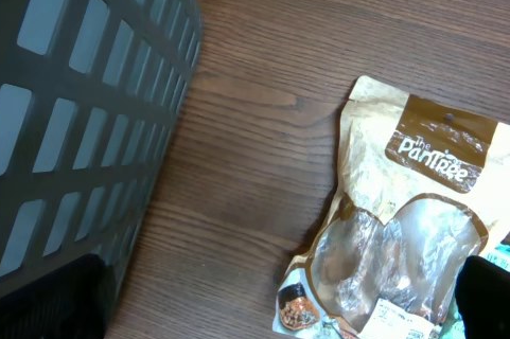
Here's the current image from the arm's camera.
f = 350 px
In this picture, the label at pixel (440, 140) is left of the gripper or right? Confirmed: right.
What's the approach distance from the fingertips to the label at pixel (440, 140)? I'd say 169 millimetres.
